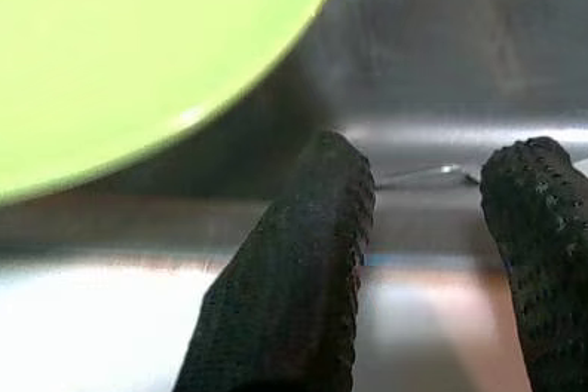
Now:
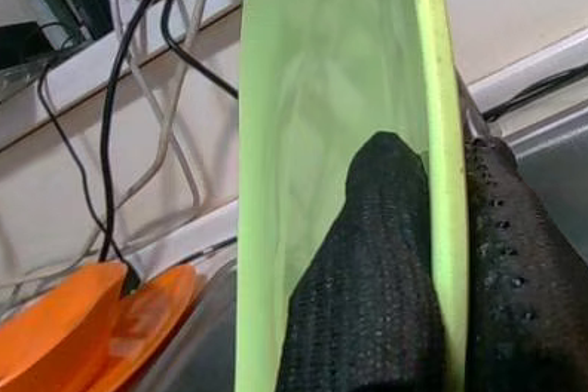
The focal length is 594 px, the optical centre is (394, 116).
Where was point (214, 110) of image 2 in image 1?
out of view
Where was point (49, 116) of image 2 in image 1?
out of view
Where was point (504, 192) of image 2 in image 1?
on the gripper
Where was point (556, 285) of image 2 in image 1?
on the gripper
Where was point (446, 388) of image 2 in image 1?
on the gripper
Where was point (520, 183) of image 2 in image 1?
on the gripper
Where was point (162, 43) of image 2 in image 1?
out of view
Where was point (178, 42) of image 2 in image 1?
out of view
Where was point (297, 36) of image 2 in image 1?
out of view
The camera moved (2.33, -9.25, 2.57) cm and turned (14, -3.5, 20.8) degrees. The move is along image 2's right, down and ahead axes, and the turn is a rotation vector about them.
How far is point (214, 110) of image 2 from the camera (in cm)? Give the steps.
Same point in image 1: out of view, so can't triangulate
Estimated depth ≈ 59.7 cm
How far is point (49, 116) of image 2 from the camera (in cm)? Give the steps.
Same point in image 1: out of view, so can't triangulate
Estimated depth ≈ 59.3 cm
